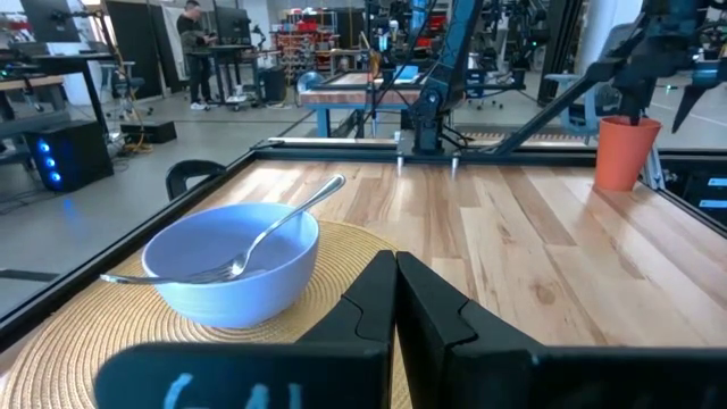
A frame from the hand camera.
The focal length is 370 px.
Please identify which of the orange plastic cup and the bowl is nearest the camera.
The bowl
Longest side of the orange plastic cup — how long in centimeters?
11.3 centimetres
